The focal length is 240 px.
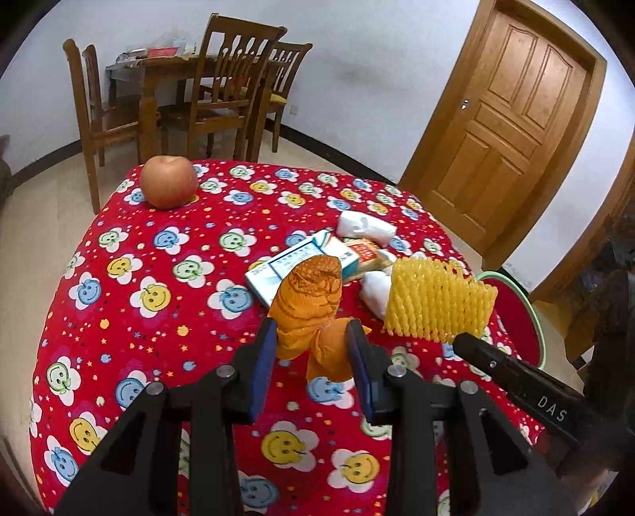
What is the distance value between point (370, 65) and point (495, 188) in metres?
1.274

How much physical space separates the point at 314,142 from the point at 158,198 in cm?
193.1

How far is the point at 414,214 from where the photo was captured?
1.360 ft

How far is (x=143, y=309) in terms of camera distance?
164 millimetres

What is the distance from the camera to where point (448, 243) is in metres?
0.379

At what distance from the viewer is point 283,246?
0.861ft

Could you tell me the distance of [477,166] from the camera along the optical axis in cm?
137.6

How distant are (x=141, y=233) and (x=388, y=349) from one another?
0.911ft

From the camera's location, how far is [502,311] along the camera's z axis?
440 millimetres

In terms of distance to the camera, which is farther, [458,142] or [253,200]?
[458,142]

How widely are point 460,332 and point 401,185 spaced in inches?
66.52

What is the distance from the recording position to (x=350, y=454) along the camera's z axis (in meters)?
0.131

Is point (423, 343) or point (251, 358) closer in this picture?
point (251, 358)

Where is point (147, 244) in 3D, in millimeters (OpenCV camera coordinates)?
(-173, -19, 209)

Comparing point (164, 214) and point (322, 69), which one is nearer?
point (164, 214)

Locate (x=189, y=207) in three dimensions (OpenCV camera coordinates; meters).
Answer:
(-0.154, -0.068, 0.266)

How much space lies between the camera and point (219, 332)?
175 mm

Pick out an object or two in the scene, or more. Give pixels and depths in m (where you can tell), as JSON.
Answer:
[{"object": "blue-white medicine box", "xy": [279, 265], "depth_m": 0.205}, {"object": "red smiley tablecloth", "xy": [158, 278], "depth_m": 0.188}, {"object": "crumpled orange wrapper", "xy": [312, 301], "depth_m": 0.117}, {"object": "wooden door", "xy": [507, 122]}, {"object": "apple", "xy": [169, 181], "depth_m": 0.231}, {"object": "orange packet", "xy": [362, 254]}]
